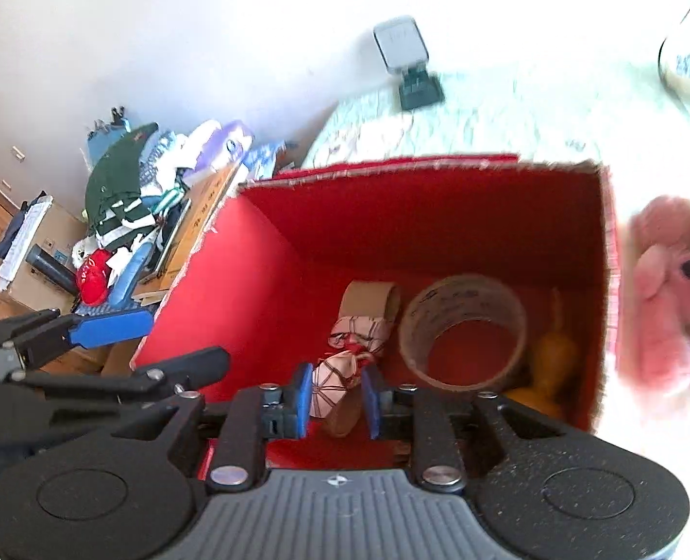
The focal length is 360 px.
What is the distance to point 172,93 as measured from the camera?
0.67m

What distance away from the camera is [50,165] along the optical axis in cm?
100.1

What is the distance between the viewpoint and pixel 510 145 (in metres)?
0.36

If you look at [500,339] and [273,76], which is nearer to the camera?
[500,339]

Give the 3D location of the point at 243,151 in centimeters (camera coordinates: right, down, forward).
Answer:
(-20.6, -26.2, 67.7)

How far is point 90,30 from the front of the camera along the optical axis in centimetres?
51.3

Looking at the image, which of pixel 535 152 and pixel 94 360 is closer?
pixel 535 152

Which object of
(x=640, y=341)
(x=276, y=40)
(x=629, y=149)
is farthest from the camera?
(x=276, y=40)

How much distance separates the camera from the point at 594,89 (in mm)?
346

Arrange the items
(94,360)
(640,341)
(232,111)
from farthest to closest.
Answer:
(94,360), (232,111), (640,341)

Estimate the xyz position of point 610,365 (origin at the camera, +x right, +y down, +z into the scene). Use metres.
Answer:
(0.097, 0.031, 0.103)

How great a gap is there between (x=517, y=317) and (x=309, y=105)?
0.60m

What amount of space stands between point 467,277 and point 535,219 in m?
0.06

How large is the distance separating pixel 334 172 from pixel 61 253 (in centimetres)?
105.2

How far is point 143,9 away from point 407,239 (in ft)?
2.31

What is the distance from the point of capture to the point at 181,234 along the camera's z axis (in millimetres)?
538

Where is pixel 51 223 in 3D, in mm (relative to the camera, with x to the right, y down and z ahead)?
(-907, -175, 828)

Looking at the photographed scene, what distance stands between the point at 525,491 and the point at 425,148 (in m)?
0.43

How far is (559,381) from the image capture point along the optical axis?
0.585 feet

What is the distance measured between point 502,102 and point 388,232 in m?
0.30

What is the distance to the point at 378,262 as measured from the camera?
324 millimetres

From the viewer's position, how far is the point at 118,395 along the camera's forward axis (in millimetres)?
106

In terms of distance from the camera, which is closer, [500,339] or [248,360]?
[500,339]
